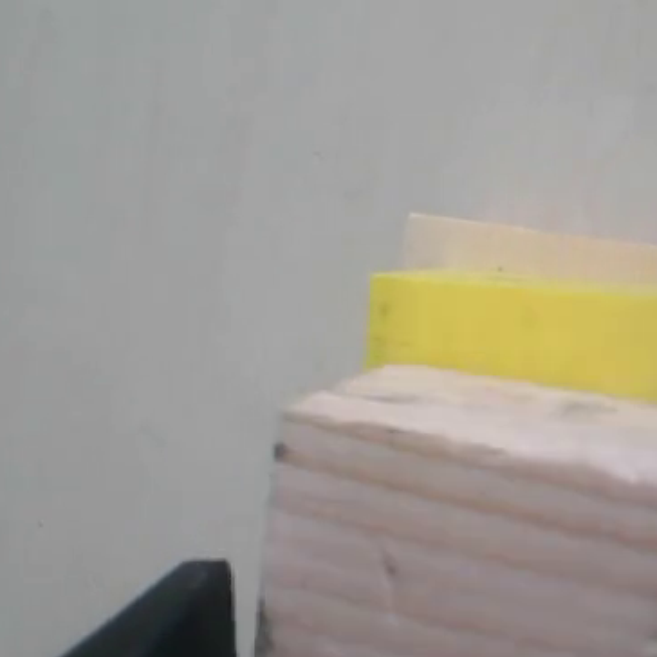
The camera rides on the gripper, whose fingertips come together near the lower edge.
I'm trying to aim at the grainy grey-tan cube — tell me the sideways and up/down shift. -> The planar move that aligns the end effector with the grainy grey-tan cube is 0.0 centimeters to the right and 1.3 centimeters up.
